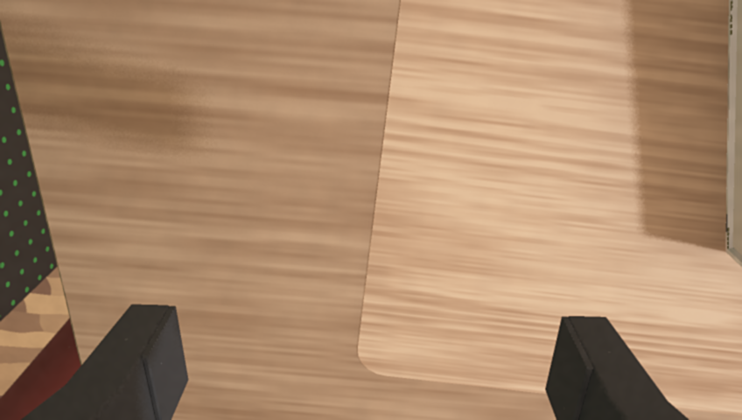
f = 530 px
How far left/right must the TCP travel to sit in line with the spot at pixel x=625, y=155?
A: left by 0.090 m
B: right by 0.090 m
B
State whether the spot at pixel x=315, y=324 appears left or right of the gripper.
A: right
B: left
B
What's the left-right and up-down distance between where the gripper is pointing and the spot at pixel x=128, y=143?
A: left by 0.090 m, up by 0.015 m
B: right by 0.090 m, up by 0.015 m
A
